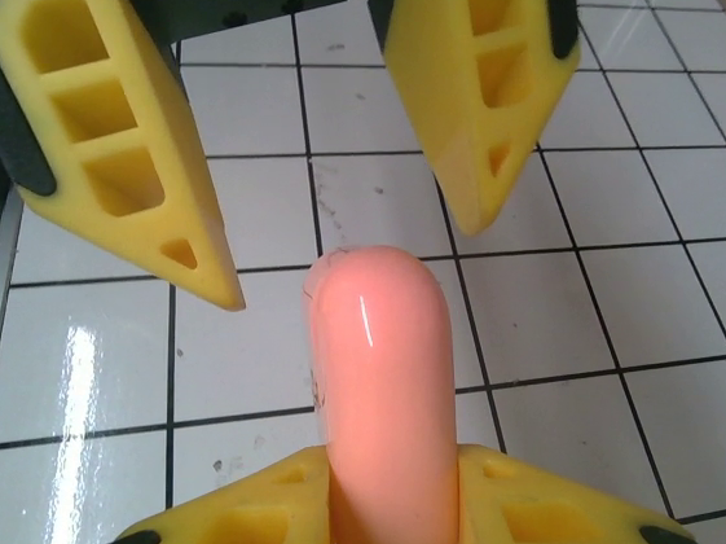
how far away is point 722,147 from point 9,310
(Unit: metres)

0.60 m

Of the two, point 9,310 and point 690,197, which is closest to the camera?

point 9,310

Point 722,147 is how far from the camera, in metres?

0.47 m

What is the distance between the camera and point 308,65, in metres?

0.45 m

